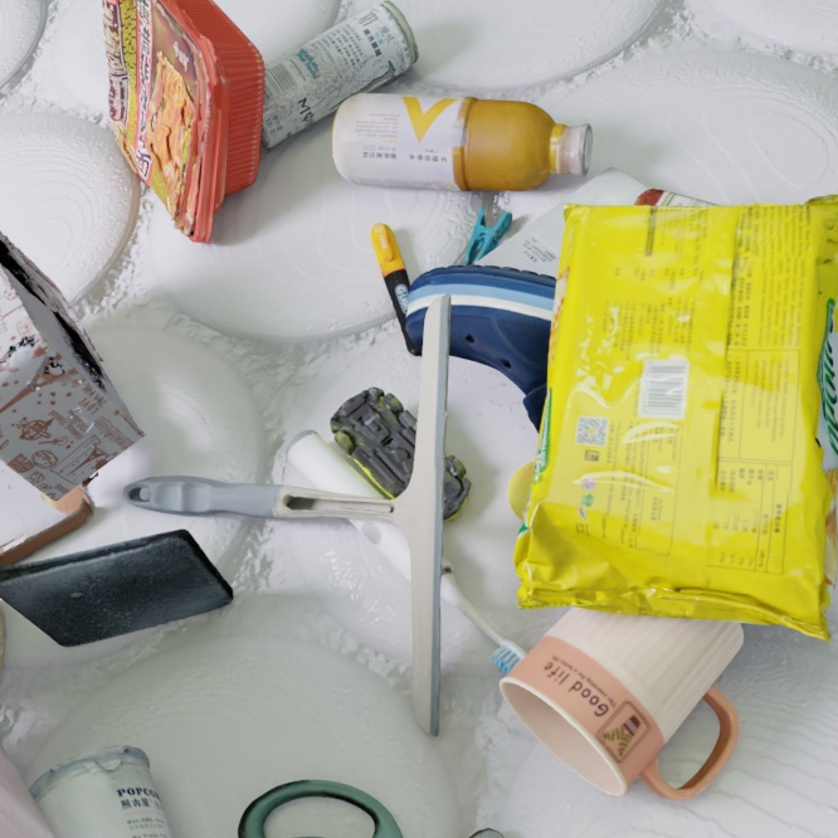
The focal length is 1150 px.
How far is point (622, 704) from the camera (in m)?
0.571
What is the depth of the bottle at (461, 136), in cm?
85.3
